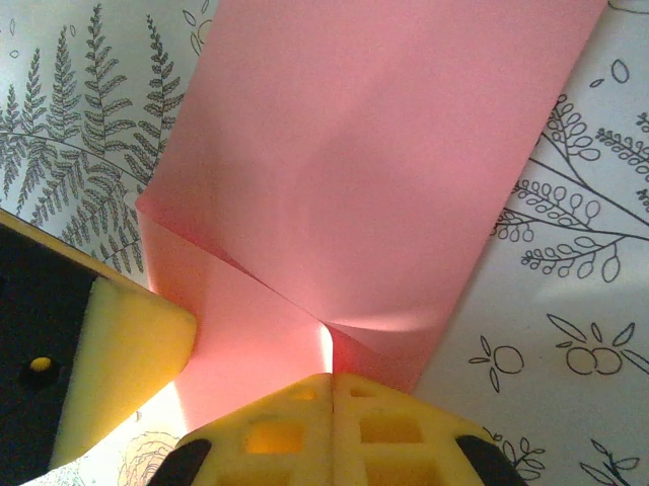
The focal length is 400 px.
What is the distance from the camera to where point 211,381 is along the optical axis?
11.1cm

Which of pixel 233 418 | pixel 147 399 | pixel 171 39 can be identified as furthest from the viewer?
pixel 171 39

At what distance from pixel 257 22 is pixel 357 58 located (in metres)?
0.04

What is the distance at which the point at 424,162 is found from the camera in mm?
88

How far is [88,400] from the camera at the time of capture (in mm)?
73

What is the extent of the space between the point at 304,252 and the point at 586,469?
7.3 centimetres

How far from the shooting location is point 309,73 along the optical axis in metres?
0.10

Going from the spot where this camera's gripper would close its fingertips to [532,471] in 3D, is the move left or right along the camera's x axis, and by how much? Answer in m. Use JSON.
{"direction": "right", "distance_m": 0.040}

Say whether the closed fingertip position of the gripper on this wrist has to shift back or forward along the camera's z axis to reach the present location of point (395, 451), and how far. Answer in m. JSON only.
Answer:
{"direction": "back", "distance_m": 0.034}

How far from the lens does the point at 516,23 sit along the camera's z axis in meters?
0.08

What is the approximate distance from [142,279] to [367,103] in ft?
0.29

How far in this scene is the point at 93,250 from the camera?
0.451 feet

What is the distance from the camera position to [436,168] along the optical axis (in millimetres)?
87

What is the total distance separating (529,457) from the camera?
0.08 meters

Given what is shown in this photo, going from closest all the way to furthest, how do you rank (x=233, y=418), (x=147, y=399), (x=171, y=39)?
1. (x=233, y=418)
2. (x=147, y=399)
3. (x=171, y=39)

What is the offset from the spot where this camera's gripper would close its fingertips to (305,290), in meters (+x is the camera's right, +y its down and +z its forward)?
(-0.007, -0.024, 0.006)

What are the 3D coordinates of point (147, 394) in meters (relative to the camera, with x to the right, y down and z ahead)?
(-0.041, 0.035, 0.090)

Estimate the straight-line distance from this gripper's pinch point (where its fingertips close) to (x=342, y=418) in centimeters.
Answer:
2.5

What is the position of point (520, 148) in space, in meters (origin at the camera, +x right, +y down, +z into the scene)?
(0.039, -0.019, 0.080)

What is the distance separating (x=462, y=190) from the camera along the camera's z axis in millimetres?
85

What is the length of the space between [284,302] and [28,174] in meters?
0.13

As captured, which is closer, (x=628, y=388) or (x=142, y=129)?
(x=628, y=388)

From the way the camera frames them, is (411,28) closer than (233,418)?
No

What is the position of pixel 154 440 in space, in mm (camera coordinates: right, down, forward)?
(-54, 62, 122)

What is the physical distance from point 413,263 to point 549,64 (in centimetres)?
4.9
